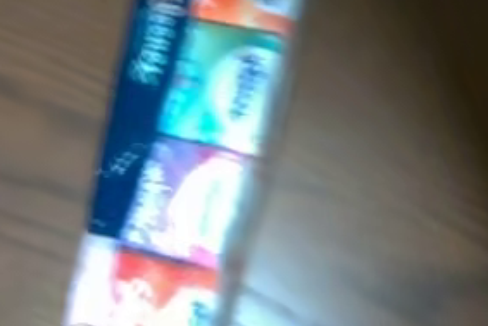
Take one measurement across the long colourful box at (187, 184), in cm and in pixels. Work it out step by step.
Actual size ~ 6.9 cm
Edges: (98, 165), (247, 198)
Size in pixels = sqrt((247 - 98)**2 + (198 - 165)**2) = 153 px
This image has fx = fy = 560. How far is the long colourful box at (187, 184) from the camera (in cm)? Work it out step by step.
Depth = focal length * actual size / size in pixels = 560 * 6.9 / 153 = 25.3 cm
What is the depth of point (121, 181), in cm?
25.3
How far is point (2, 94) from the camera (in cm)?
32.1
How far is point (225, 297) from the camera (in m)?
0.265
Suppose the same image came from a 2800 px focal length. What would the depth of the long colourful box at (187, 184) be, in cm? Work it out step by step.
Depth = focal length * actual size / size in pixels = 2800 * 6.9 / 153 = 126.3 cm
